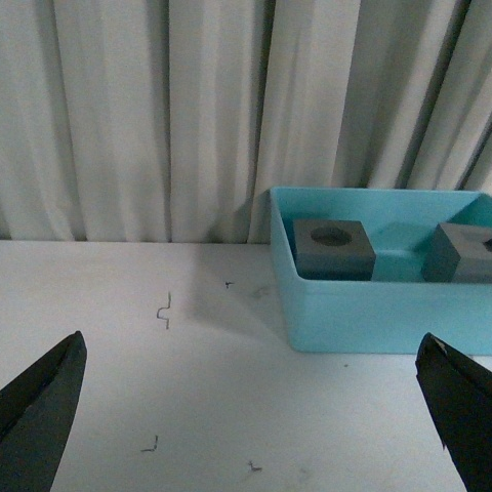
How far away along the pointing direction is the recessed cube near x=334, y=250 from the gripper fingertips? [cm]
Answer:
34.1 centimeters
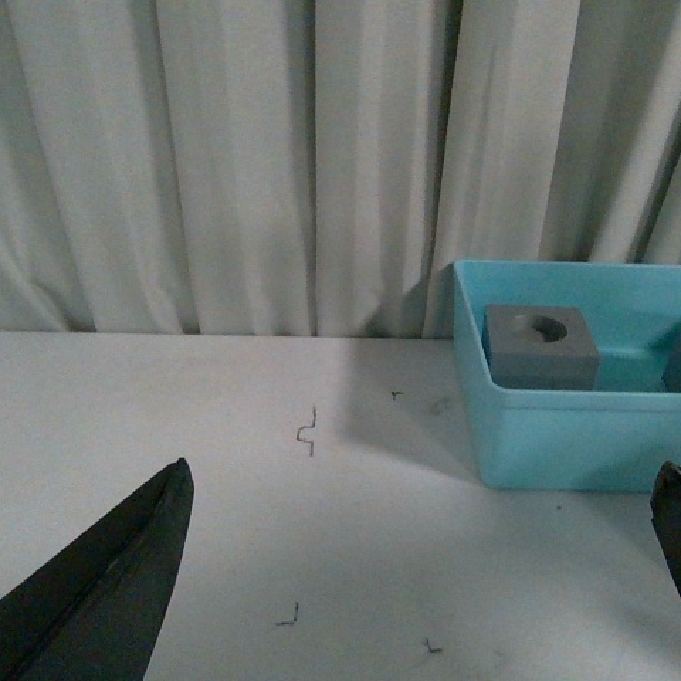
How far away along the pointing direction is the recessed cube near x=541, y=348 from the gripper fingertips? [cm]
Answer:
34.0 centimeters
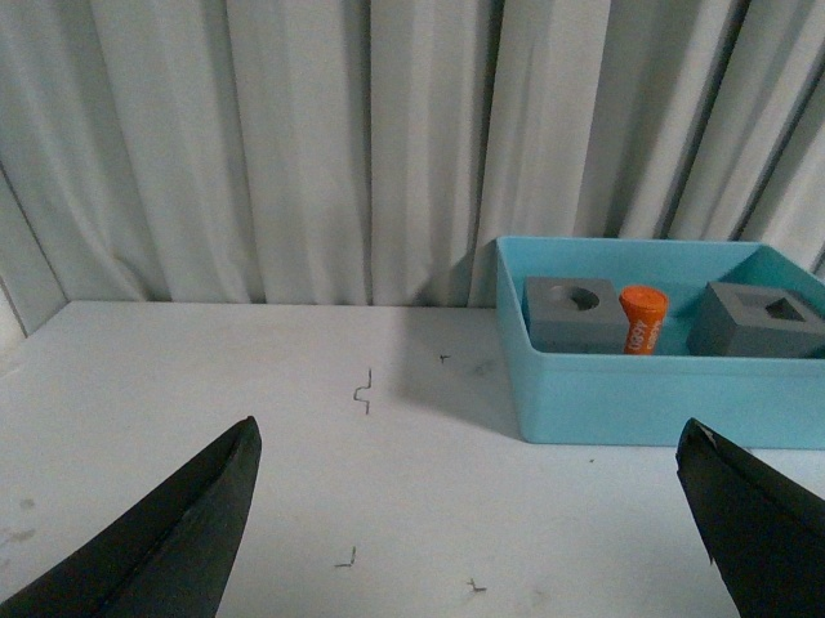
How far away along the pointing direction is the orange cylinder from the gripper fingertips? [cm]
Answer:
35.7 centimeters
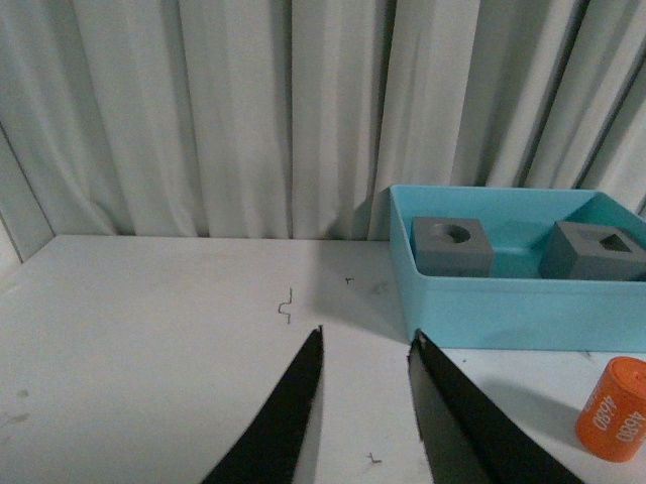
How far away along the pointing direction is the recessed cube near x=451, y=247 from the gripper fingertips? [cm]
Answer:
34.1 centimeters
